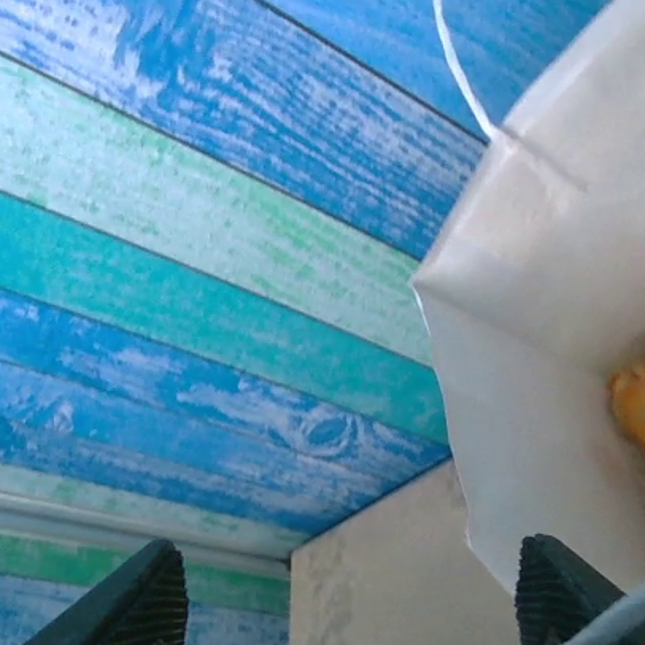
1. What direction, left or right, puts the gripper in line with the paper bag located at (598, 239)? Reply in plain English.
Right for the paper bag.
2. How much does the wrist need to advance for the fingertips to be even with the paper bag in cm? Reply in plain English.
Close to 19.8 centimeters.
